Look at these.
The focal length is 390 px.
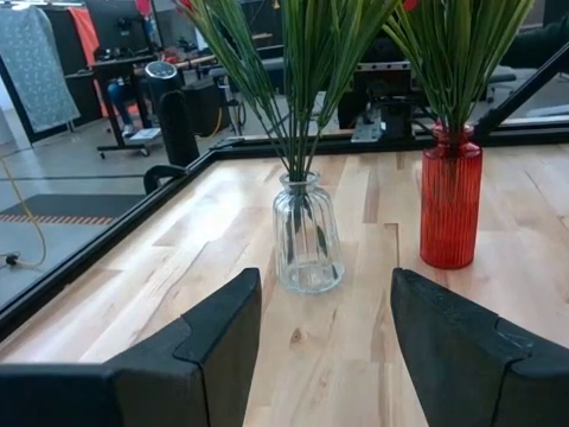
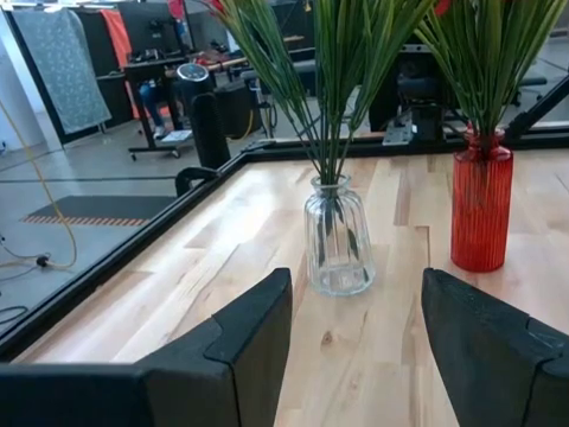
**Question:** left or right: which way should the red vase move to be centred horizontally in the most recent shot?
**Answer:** left

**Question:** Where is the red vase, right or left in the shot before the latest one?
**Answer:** right

